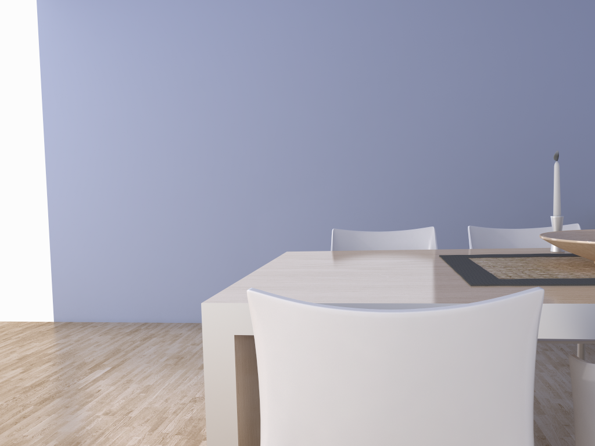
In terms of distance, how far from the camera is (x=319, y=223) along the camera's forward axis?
3.75 meters

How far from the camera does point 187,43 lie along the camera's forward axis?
12.6 feet

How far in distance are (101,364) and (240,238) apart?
1319 millimetres

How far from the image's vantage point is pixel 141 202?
13.0 feet

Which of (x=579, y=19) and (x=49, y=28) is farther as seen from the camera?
(x=49, y=28)

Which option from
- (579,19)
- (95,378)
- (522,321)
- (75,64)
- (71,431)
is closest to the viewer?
(522,321)

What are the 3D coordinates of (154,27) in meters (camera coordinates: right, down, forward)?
(-1.08, -1.47, 3.87)

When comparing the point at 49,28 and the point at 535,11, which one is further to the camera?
the point at 49,28

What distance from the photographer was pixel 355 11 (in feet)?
11.9

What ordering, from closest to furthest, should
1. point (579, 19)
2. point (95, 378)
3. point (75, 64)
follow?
point (95, 378) < point (579, 19) < point (75, 64)

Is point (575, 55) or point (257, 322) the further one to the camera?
point (575, 55)

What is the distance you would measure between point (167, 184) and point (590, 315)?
3.37m

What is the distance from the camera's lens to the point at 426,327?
2.33ft

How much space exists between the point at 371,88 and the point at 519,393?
3131 mm

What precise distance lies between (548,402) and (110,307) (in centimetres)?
313

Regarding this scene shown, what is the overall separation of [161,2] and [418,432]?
385cm

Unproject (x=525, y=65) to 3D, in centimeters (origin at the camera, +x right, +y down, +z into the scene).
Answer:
(154, -106, 348)

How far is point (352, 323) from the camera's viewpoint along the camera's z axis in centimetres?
73

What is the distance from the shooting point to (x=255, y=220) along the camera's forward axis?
383 cm

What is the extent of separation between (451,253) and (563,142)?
7.09 ft

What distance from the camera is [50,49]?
4.02m

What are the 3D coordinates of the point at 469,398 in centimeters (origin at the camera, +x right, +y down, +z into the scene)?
(25, 25, 74)

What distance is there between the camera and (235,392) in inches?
42.3
